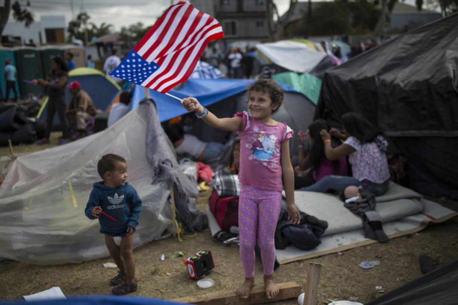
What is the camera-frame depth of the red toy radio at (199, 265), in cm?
326.4
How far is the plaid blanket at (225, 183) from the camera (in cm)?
419.5
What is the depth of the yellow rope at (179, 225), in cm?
412.7
